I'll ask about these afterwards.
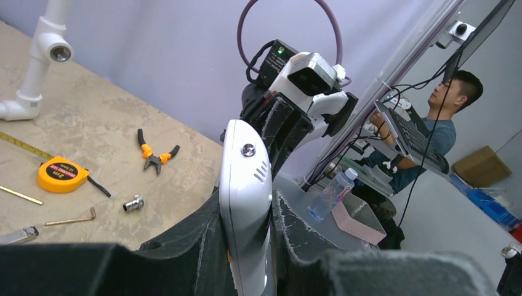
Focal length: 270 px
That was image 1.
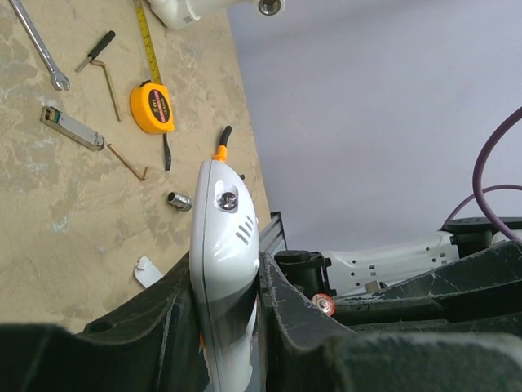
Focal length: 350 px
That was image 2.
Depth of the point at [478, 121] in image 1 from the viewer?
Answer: 2.601m
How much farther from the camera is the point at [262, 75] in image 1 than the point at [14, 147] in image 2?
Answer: 0.121m
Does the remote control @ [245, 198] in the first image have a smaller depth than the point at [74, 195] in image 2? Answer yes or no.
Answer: yes
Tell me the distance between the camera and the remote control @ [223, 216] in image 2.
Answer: 0.103m
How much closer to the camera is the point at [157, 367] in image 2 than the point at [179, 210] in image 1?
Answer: 0.443m
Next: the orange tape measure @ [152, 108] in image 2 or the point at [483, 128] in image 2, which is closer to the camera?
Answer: the orange tape measure @ [152, 108] in image 2
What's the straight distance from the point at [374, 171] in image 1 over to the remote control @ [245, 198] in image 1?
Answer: 1.473m
